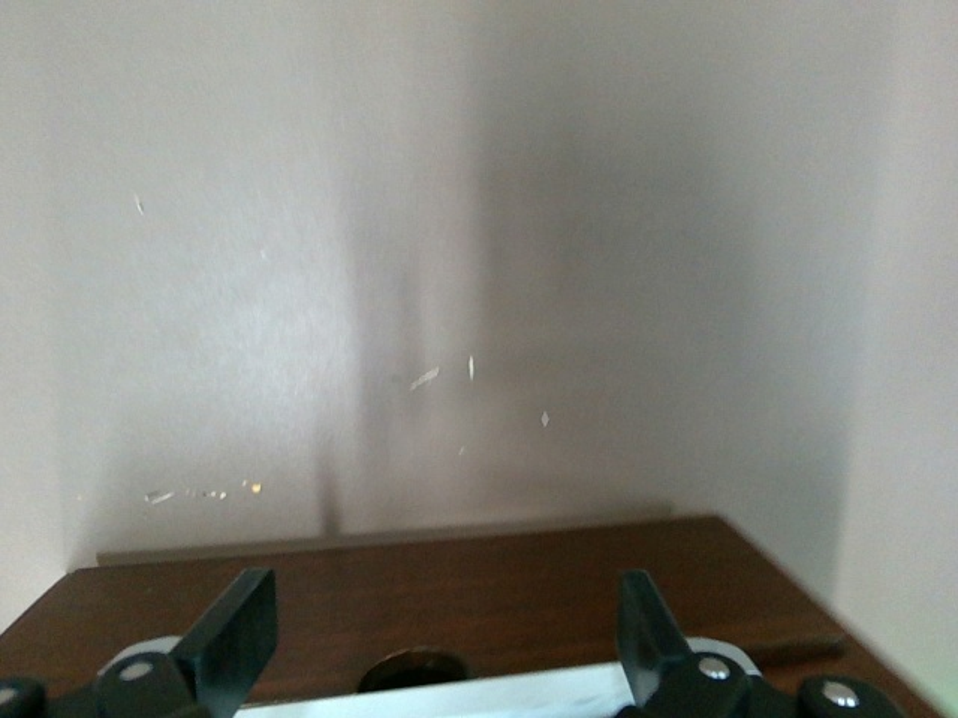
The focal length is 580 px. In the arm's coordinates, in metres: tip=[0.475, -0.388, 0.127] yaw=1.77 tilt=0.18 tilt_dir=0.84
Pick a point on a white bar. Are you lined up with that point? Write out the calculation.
White bar: at (493, 697)
Spot straight below the gripper: (433, 428)
Gap right in the picture ~ 0.010 m
Gap up in the picture ~ -0.026 m
Picture right, in the arm's axes = (cos(yaw), sin(yaw)) = (cos(1.77), sin(1.77)) = (-0.198, 0.980)
Picture up, in the arm's axes = (-sin(yaw), cos(yaw)) = (-0.980, -0.198)
Move = gap right * picture right + gap up * picture up = 0.010 * (-0.198, 0.980) + (-0.026) * (-0.980, -0.198) = (0.024, 0.015) m
New position = tip + move = (0.475, -0.388) + (0.024, 0.015) = (0.499, -0.373) m
Distance to move = sqrt(0.024**2 + 0.015**2) = 0.028 m
Lined up (within 0.02 m)? 0.028 >= 0.02, so no
